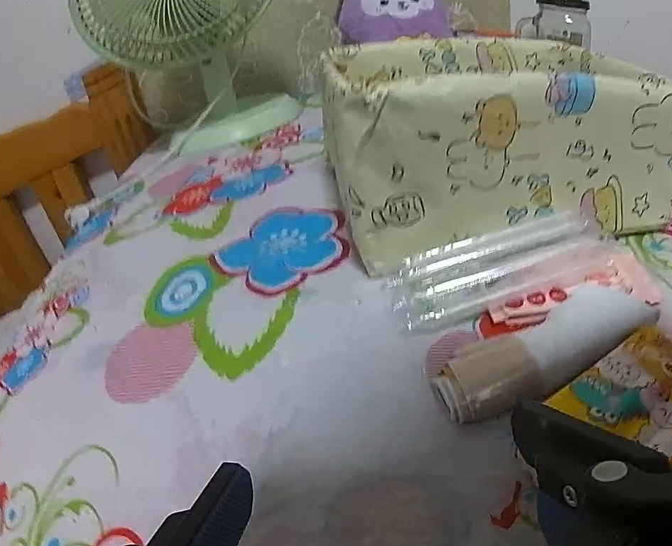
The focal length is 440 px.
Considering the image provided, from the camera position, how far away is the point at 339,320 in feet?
0.662

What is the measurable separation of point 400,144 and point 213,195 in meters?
0.224

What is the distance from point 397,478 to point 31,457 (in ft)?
0.598

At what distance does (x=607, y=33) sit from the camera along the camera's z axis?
0.554 metres

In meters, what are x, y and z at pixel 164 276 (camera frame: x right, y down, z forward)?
(-0.111, -0.001, 0.266)

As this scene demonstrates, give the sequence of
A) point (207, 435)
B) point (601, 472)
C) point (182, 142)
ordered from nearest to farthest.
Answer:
point (601, 472) < point (207, 435) < point (182, 142)

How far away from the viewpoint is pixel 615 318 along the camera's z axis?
0.145 m

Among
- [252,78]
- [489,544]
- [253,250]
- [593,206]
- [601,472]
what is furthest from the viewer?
[252,78]

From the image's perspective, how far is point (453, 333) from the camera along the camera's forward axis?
182 mm

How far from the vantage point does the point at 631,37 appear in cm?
55.1

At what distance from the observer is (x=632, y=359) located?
0.124m

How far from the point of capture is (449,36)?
48.3 cm

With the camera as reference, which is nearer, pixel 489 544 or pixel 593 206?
pixel 489 544

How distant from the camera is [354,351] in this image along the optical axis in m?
0.184

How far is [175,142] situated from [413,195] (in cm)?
41.4

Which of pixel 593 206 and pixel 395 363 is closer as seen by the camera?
pixel 395 363

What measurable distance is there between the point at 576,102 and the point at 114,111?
0.599 m

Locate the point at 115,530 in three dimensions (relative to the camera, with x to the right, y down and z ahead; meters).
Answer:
(-0.090, 0.093, 0.132)

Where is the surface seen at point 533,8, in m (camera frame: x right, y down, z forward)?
(0.284, -0.435, 0.542)

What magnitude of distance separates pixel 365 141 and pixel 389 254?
6.0cm

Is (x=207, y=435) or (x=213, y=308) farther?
(x=213, y=308)

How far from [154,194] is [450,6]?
0.487m

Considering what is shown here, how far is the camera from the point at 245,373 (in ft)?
0.610
